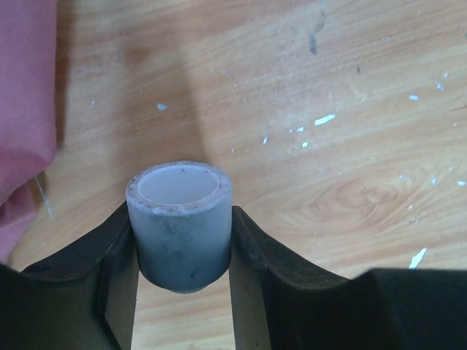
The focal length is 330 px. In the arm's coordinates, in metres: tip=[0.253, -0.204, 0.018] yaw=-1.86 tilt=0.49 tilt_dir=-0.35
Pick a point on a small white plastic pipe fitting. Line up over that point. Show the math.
Small white plastic pipe fitting: pixel (179, 227)
Spot straight below the gripper: (186, 210)
Gap right in the picture ≈ -0.004 m
Gap up in the picture ≈ 0.021 m, after correcting for the viewing angle (in raw pixels, the point is below the landing spot)
Picture right, in the arm's axes = (cos(yaw), sin(yaw)) = (cos(-1.86), sin(-1.86)) = (-0.285, -0.958)
Picture up, in the arm's axes = (-sin(yaw), cos(yaw)) = (0.958, -0.285)
Move = gap right × picture right + gap up × picture up = -0.004 × (-0.285, -0.958) + 0.021 × (0.958, -0.285) = (0.021, -0.002) m
New position = tip + move = (0.253, -0.204) + (0.021, -0.002) = (0.274, -0.206) m
Distance to move = √(0.021² + (-0.002)²) = 0.021 m
Lined up before moving (within 0.02 m)? 0.021 ≥ 0.02, so no
